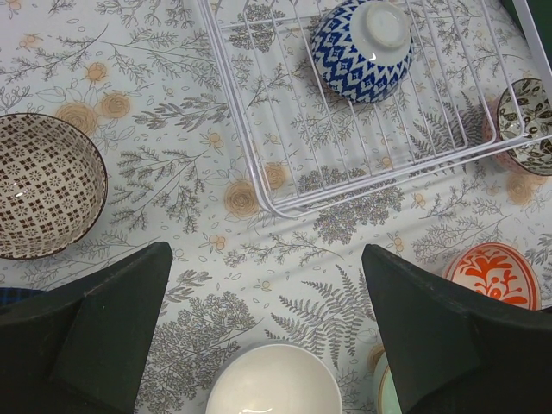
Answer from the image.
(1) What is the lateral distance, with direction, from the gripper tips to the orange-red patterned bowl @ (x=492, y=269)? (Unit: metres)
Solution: Right 0.256 metres.
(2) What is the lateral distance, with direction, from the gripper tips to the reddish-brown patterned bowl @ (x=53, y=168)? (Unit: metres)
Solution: Left 0.200 metres.
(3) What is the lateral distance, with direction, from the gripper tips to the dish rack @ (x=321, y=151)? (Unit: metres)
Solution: Right 0.059 metres.
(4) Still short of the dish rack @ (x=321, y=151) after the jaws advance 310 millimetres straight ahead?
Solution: No.
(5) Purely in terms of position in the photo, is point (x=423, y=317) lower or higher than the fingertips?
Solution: Lower.
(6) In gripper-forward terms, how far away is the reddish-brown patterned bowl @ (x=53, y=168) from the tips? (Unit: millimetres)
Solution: 146 millimetres.
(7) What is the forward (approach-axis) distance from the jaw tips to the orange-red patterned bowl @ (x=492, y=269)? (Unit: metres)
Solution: 0.113 metres.
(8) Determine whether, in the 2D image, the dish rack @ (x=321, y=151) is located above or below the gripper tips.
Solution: Above.
